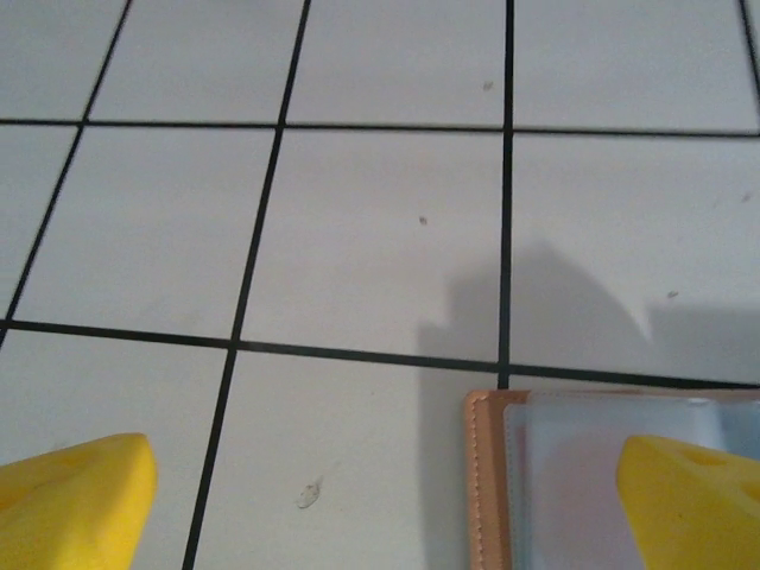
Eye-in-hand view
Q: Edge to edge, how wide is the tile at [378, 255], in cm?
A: ~9.4 centimetres
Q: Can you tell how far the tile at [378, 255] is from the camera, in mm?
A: ~184 millimetres
